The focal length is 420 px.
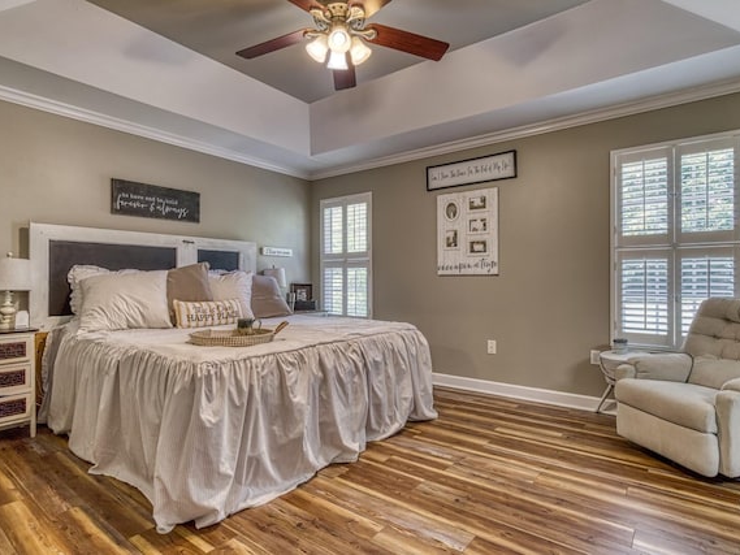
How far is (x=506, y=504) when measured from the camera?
79.5 inches

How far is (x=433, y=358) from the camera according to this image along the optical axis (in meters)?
4.35

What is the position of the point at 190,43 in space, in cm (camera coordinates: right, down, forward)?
(-138, -180, 325)

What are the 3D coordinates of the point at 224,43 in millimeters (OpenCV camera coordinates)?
(-1119, -1800, 3244)

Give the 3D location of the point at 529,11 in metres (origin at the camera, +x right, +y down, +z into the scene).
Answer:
(1.09, -1.82, 2.88)

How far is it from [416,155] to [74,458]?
3773 millimetres

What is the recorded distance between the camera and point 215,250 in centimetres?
417

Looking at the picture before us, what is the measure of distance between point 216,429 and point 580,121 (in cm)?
351

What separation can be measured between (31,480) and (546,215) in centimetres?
397

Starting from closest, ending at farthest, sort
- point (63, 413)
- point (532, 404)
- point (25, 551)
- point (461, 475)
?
point (25, 551)
point (461, 475)
point (63, 413)
point (532, 404)

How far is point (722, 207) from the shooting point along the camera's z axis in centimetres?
294

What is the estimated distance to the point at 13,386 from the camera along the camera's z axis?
2.71 meters

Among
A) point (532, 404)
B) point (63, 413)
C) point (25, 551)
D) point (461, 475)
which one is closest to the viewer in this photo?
point (25, 551)

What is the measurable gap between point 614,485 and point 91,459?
9.36ft

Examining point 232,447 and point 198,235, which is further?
point 198,235

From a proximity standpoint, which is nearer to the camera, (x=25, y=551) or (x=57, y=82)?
(x=25, y=551)

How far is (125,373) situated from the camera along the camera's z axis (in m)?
2.15

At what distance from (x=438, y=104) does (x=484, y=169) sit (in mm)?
783

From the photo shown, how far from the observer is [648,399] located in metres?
2.51

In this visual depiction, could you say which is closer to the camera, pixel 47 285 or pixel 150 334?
pixel 150 334

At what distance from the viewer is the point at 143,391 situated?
2016mm

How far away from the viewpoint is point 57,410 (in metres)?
2.83

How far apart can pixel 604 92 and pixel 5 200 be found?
433 cm
